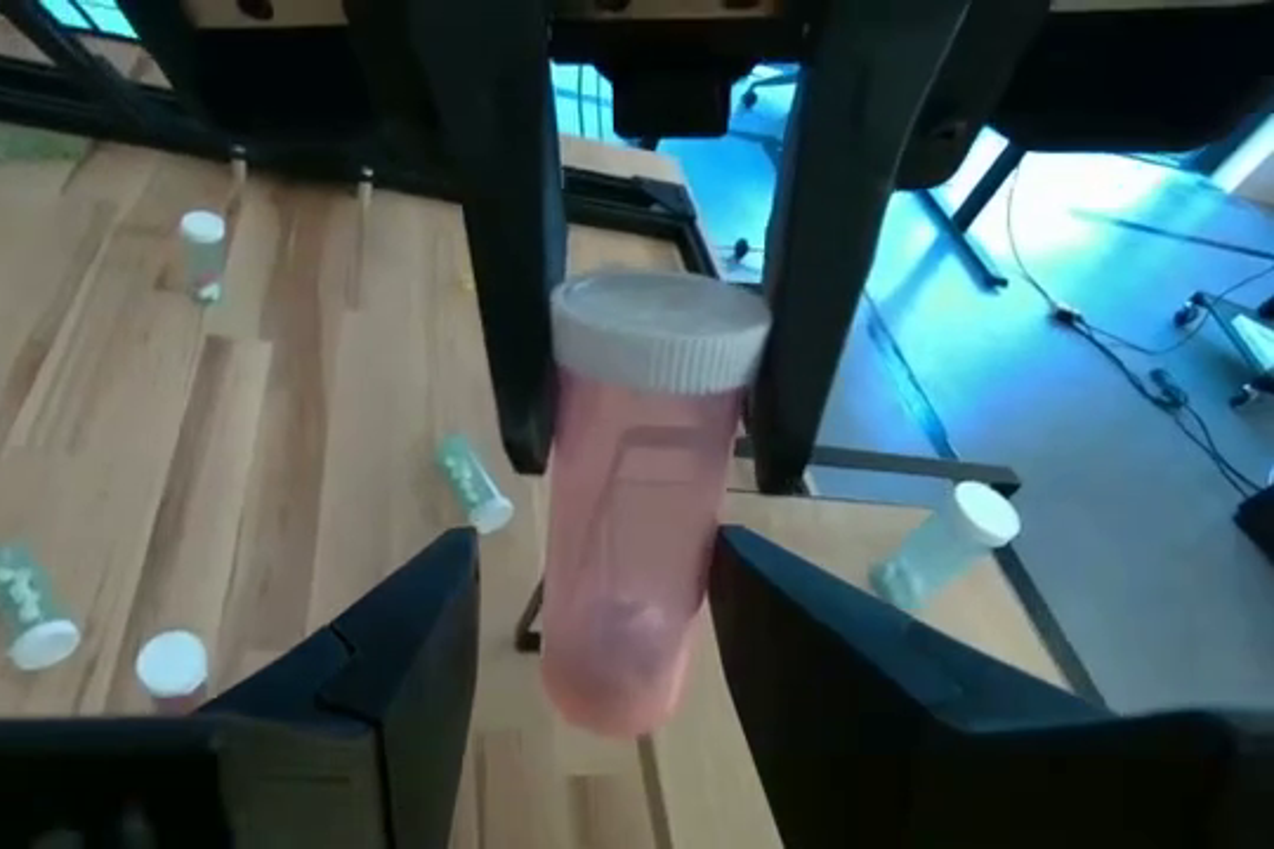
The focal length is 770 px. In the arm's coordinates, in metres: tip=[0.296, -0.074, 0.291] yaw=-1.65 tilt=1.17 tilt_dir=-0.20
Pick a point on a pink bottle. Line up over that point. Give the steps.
Pink bottle: pixel (635, 520)
Where the gripper would land: (608, 555)
Gap right in the image ≈ -0.001 m
Gap up in the image ≈ -0.003 m
Image right, in the arm's axes = (cos(yaw), sin(yaw)) = (cos(-1.65), sin(-1.65)) = (-0.079, -0.997)
Image up, in the arm's axes = (-sin(yaw), cos(yaw)) = (0.997, -0.079)
Move = gap right * image right + gap up * image up = -0.001 * (-0.079, -0.997) + (-0.003) * (0.997, -0.079) = (-0.003, 0.001) m
New position = tip + move = (0.296, -0.074) + (-0.003, 0.001) = (0.293, -0.073) m
Length of the move = sqrt((-0.003)^2 + 0.001^2) = 0.003 m
Lined up to begin with (within 0.02 m)? 0.003 < 0.02, so yes
